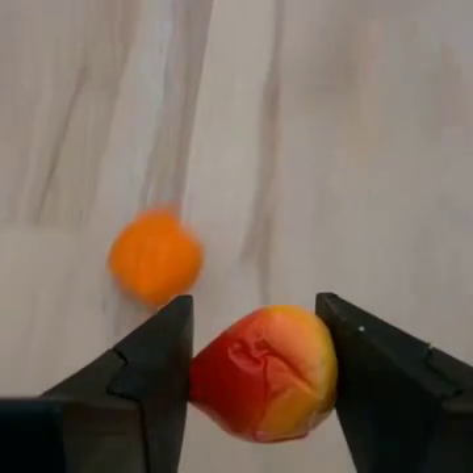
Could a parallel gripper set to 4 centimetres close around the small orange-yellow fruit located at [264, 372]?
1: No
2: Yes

2

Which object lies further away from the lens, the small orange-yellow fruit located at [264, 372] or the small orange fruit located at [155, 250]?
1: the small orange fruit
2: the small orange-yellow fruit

1

